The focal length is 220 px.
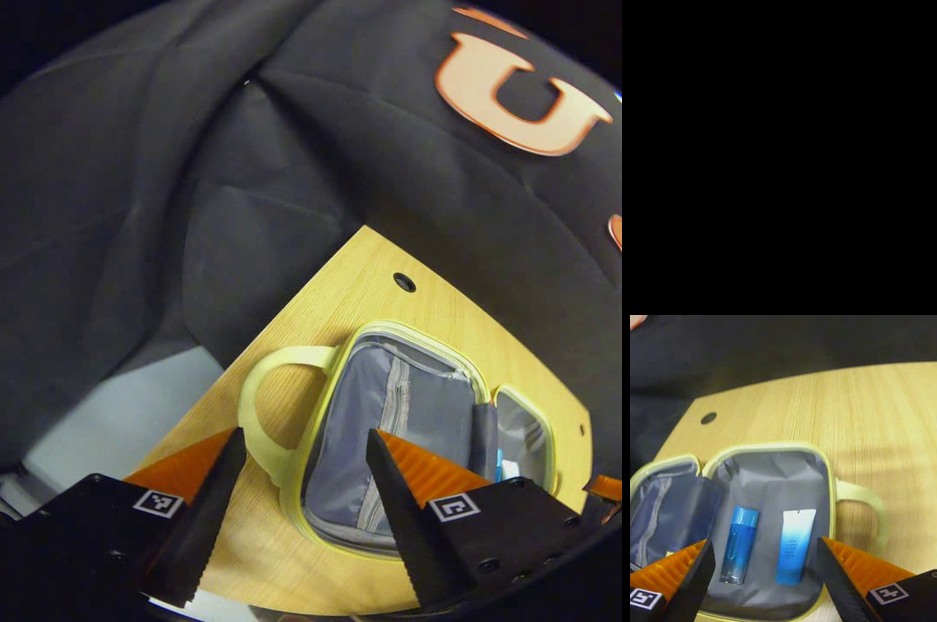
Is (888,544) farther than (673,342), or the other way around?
(673,342)

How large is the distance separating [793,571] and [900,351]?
54.0 centimetres

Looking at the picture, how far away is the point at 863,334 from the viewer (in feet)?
1.200

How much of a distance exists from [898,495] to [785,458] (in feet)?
0.641

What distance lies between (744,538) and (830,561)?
19.9cm

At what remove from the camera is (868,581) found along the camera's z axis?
0.305 feet

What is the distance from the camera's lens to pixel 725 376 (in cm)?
53.8

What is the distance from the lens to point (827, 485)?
32.4 cm

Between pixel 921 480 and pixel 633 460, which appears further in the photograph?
pixel 633 460

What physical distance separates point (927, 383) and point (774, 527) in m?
0.483

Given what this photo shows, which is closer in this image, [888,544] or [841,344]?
[888,544]

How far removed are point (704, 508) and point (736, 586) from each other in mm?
149

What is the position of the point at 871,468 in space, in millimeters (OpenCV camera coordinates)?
(148, 3, 344)

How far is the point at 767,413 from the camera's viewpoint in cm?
50.9

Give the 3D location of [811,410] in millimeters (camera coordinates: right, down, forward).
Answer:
(65, -143, 466)

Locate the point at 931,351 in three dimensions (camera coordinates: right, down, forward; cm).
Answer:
(36.6, -29.7, 35.8)

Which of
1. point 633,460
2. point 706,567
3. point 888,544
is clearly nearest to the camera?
point 706,567

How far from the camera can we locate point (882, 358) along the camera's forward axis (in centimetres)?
42.4

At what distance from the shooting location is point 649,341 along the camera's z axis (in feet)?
1.296

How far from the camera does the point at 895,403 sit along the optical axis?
39.9 centimetres

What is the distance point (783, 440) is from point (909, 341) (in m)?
0.398

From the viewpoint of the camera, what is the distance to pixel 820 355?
44.4 centimetres

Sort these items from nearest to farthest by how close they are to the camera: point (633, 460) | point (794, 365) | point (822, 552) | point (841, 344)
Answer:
point (822, 552)
point (841, 344)
point (794, 365)
point (633, 460)
